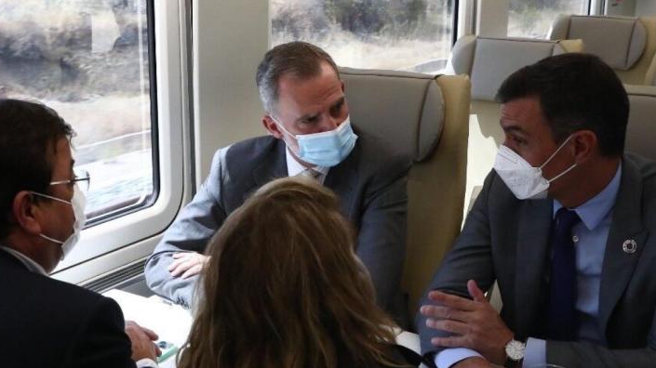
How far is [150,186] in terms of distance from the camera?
110 inches

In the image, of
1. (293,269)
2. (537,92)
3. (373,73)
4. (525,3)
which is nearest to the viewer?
(293,269)

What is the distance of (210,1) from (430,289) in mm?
1237

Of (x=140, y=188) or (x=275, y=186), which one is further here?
(x=140, y=188)

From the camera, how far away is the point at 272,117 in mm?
2352

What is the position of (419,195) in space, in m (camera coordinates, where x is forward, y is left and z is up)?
(2.52, -0.27, -0.04)

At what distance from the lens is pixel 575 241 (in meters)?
1.92

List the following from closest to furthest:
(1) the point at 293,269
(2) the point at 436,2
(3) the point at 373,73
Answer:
(1) the point at 293,269 → (3) the point at 373,73 → (2) the point at 436,2

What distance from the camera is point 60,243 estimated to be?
4.94 feet

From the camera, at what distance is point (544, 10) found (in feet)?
19.1

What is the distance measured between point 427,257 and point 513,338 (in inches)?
28.9

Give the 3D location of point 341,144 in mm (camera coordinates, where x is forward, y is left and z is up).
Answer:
(2290, -38, 109)

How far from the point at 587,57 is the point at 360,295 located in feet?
3.35

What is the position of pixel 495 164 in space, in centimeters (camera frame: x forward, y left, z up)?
(201, -40, 5)

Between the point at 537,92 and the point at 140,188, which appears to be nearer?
the point at 537,92

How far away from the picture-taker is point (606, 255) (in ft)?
5.94

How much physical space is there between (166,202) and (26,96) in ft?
2.12

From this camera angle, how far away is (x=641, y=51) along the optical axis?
4768mm

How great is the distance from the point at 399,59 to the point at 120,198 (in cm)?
199

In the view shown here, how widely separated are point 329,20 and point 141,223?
1.41m

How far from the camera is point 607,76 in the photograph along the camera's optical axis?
1871 millimetres

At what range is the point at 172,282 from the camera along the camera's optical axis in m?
2.19

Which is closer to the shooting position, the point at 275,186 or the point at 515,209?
the point at 275,186
